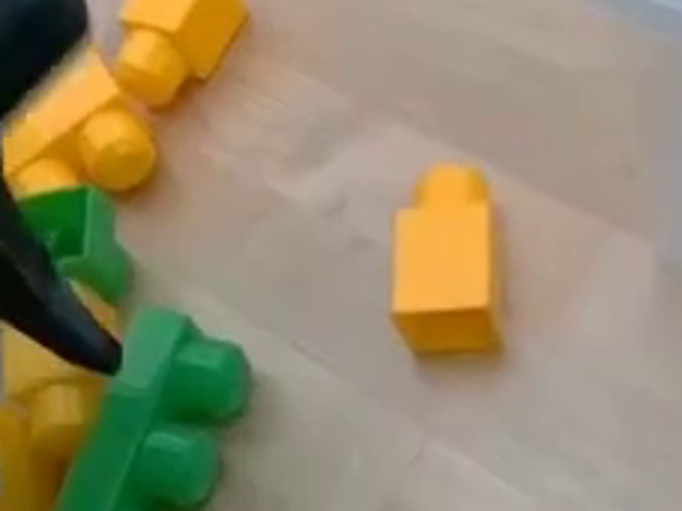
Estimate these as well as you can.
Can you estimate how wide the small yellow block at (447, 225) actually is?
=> roughly 3 cm
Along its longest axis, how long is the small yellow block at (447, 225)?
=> roughly 6 cm
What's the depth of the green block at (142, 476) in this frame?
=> roughly 32 cm
